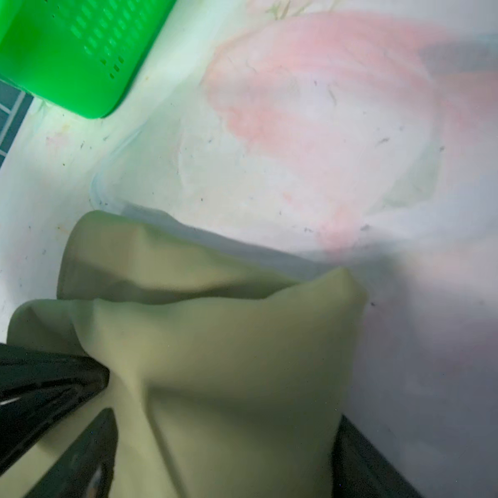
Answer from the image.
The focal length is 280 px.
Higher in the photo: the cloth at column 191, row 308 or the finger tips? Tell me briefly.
In the photo, the cloth at column 191, row 308 appears higher than the finger tips.
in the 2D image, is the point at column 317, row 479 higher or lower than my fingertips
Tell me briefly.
In the 2D image, the point at column 317, row 479 appears lower than the fingertips.
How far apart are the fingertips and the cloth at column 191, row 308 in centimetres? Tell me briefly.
Measured from the fingertips, the cloth is 3.9 cm away.
